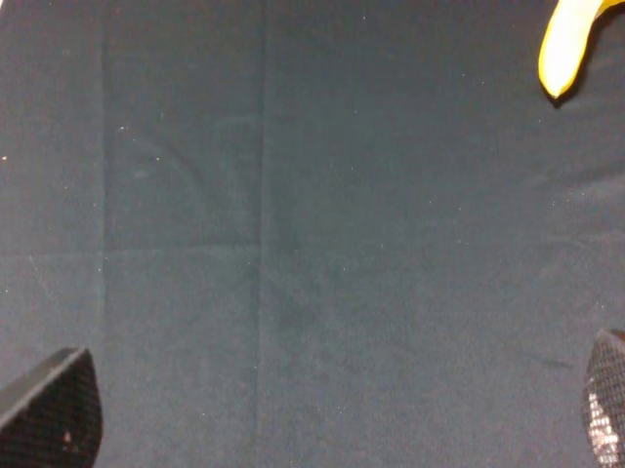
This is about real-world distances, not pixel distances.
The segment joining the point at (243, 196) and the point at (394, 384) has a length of 0.165 m.
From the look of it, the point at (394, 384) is 0.348 m from the camera.
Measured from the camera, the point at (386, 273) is 0.386 m away.
